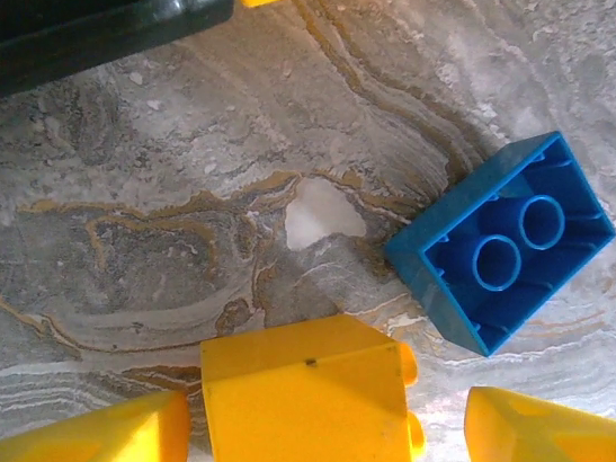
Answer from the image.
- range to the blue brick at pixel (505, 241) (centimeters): 10.2
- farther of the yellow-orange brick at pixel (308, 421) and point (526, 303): point (526, 303)
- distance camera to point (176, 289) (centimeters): 10.6
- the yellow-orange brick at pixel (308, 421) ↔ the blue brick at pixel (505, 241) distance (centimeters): 6.1
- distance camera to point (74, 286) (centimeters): 10.1
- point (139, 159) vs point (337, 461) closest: point (337, 461)
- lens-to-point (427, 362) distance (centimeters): 12.2
